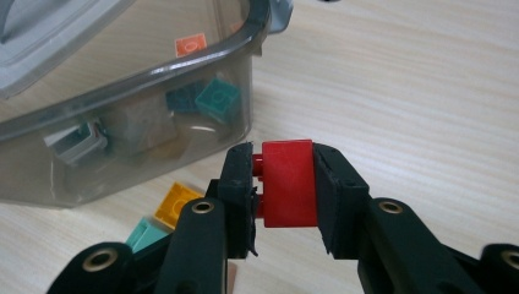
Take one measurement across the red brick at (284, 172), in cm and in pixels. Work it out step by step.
Actual size ≈ 3.3 cm
Edge pixels: (282, 141), (288, 227)
Size in pixels = √((288 − 282)² + (227 − 141)²) = 86 px
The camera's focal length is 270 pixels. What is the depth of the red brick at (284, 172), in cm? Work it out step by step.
Distance from the camera = focal length × actual size ÷ size in pixels = 270 × 3.3 ÷ 86 = 10.4 cm
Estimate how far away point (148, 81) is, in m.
0.122
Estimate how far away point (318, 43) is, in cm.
29.2
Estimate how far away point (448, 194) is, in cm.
21.4
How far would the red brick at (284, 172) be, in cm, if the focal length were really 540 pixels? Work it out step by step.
Distance from the camera = focal length × actual size ÷ size in pixels = 540 × 3.3 ÷ 86 = 20.7 cm
